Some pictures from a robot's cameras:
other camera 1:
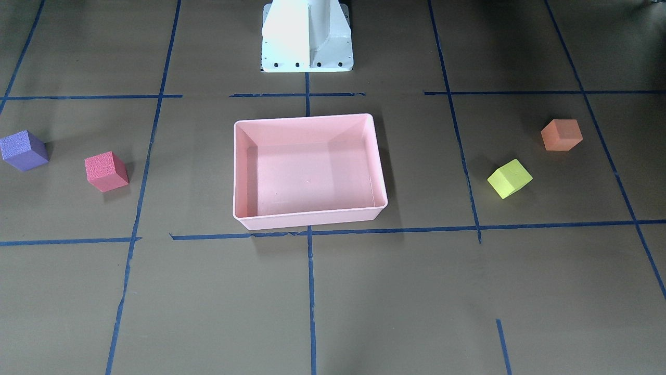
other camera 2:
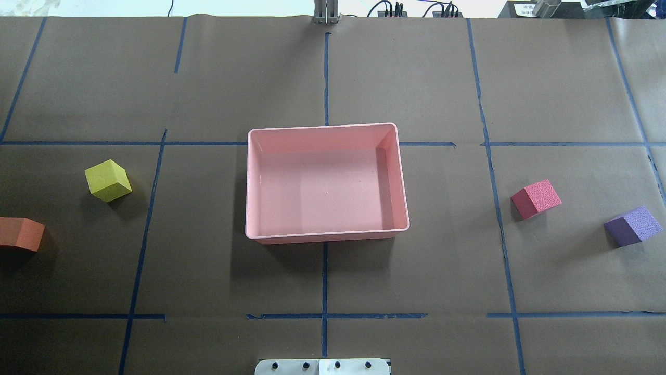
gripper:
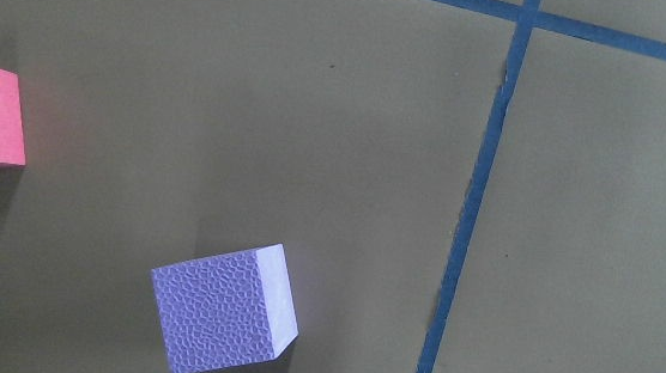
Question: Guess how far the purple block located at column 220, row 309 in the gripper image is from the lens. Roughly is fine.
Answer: Relative to the camera, the purple block located at column 220, row 309 in the gripper image sits at a depth of 301 millimetres.

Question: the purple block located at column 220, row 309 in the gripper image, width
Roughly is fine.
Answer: For the purple block located at column 220, row 309 in the gripper image, the width is 79 millimetres.

